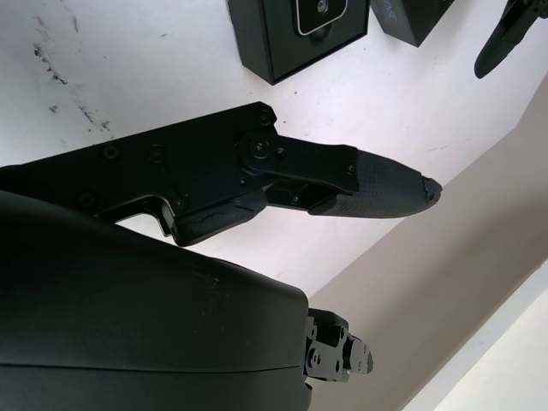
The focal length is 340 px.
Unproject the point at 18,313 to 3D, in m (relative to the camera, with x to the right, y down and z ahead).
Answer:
(-0.035, 0.014, 0.045)

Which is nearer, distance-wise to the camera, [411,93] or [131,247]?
[131,247]

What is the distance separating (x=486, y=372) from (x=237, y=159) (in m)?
0.685

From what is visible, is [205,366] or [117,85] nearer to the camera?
[205,366]

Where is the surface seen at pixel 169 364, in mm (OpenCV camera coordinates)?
(-20, 28, 60)

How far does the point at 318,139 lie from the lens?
350 millimetres

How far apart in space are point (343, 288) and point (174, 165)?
58.8 cm

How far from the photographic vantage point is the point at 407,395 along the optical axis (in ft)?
1.860

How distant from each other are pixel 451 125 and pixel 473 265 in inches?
10.90

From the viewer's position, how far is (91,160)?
0.071 meters

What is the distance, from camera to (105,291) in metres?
0.053

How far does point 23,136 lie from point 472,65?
50.7cm

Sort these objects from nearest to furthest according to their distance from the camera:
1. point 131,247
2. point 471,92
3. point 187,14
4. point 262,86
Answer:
1. point 131,247
2. point 187,14
3. point 262,86
4. point 471,92

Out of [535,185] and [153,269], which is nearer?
[153,269]

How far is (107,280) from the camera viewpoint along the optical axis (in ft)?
0.176

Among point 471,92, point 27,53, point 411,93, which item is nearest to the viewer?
point 27,53

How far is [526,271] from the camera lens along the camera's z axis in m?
0.610

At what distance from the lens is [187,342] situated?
0.063m

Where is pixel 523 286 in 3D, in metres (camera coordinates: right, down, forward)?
(0.379, 0.125, 0.521)

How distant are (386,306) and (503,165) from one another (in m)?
0.383

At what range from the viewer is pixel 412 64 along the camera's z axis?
0.371m

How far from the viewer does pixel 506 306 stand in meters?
0.515

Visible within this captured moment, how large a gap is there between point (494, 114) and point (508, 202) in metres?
0.180
